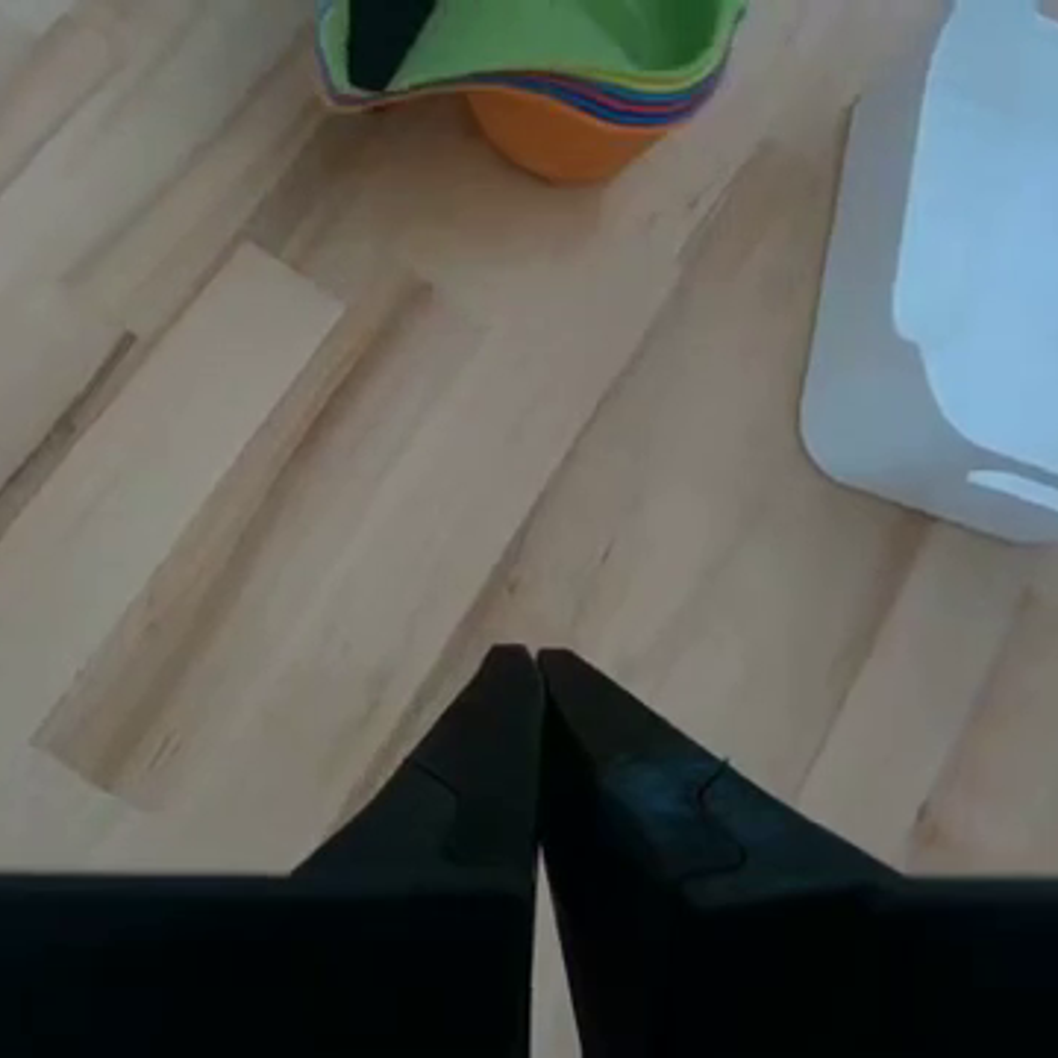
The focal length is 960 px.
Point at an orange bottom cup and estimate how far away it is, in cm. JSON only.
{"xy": [556, 142], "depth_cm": 32.1}
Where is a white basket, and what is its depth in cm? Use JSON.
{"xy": [1053, 365], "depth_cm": 39.3}
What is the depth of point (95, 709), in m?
0.294
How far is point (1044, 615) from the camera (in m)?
0.377
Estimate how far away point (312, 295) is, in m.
0.329
